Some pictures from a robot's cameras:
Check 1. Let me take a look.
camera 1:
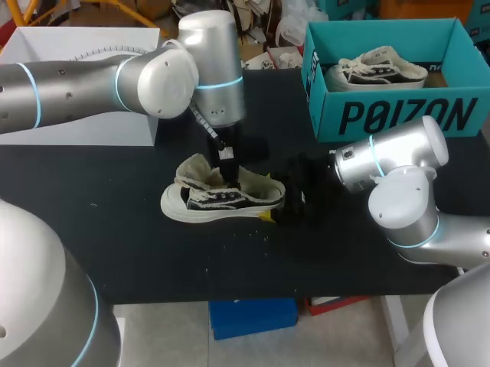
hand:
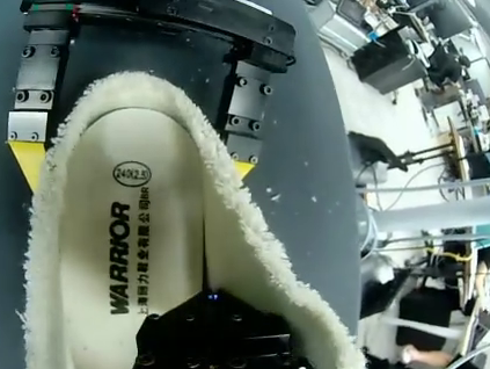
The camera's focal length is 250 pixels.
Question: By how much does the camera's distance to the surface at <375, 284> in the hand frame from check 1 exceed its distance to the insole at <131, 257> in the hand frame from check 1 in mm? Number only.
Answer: 811

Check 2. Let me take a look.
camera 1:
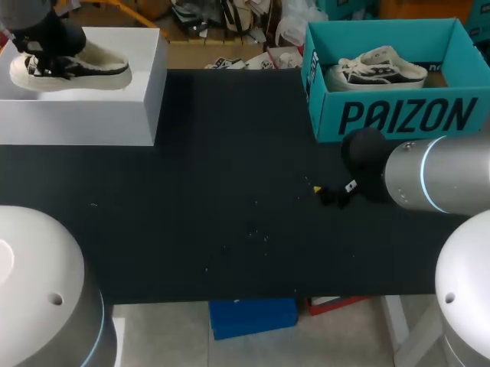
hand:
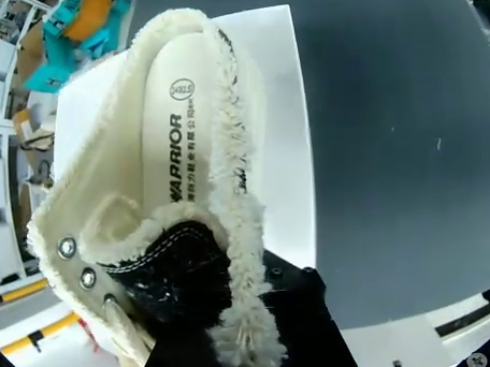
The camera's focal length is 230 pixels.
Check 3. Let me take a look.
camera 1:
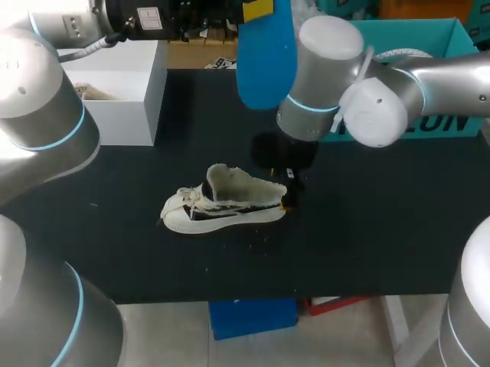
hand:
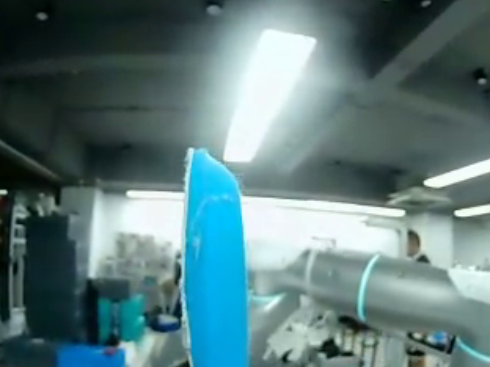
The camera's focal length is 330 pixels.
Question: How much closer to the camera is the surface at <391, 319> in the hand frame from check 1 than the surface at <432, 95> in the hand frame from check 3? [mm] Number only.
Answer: 1114

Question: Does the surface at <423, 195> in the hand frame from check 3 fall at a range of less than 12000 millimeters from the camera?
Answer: Yes.

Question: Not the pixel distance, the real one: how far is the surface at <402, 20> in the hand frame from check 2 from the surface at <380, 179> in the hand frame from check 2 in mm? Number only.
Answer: 244

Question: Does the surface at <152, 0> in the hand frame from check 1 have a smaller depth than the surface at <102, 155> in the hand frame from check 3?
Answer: Yes.

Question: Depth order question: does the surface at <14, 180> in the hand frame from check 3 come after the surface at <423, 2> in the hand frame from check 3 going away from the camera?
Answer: Yes.

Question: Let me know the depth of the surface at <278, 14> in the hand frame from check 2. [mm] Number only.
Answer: 132

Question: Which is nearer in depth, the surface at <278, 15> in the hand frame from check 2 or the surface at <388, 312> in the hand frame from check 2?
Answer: surface at <278, 15> in the hand frame from check 2

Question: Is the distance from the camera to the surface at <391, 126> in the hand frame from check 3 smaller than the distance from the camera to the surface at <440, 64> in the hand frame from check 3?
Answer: No.

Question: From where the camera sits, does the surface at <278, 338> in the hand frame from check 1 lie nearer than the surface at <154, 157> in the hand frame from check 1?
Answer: Yes.

